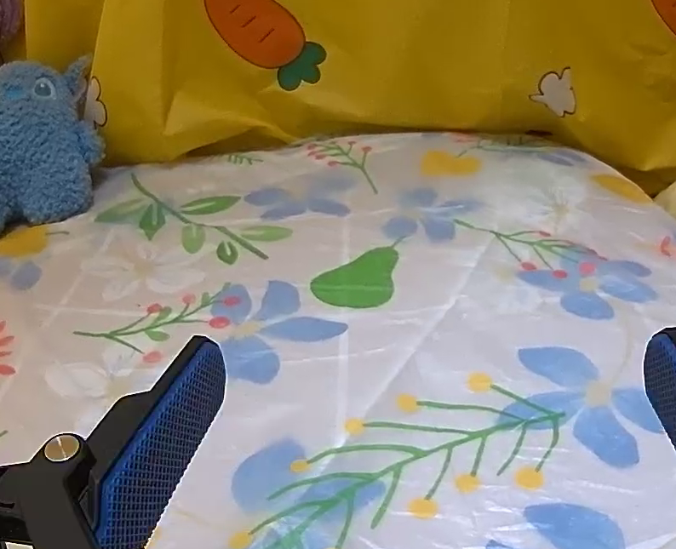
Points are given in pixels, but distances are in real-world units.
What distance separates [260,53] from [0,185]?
0.331 metres

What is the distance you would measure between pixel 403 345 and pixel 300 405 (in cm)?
7.5

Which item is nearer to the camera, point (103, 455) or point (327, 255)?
point (103, 455)

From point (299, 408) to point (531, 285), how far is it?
0.190 meters

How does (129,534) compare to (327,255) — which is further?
(327,255)

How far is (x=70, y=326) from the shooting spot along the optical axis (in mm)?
330

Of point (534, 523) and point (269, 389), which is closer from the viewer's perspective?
point (534, 523)

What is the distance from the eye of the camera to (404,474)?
227 mm

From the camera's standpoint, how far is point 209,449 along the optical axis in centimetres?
24.5

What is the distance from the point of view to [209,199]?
486 mm

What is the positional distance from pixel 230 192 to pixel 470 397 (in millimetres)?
323

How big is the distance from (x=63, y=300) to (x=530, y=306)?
33.8 centimetres

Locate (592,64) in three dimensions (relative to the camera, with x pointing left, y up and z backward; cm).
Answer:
(-29.4, 24.4, -51.8)

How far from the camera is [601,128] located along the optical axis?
54.9cm

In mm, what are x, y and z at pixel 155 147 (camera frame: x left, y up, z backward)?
(201, 129, -525)

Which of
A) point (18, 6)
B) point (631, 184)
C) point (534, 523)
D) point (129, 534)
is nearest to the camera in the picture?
point (129, 534)

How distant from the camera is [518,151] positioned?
53.1cm

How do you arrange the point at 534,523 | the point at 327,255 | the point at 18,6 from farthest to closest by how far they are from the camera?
1. the point at 18,6
2. the point at 327,255
3. the point at 534,523

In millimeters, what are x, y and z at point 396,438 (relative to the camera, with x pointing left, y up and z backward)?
(-26, -82, -247)

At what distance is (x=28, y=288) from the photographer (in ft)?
1.199

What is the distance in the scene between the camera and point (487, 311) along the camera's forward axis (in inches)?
13.02

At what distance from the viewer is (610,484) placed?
20.6 centimetres

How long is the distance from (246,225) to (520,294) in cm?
23.9
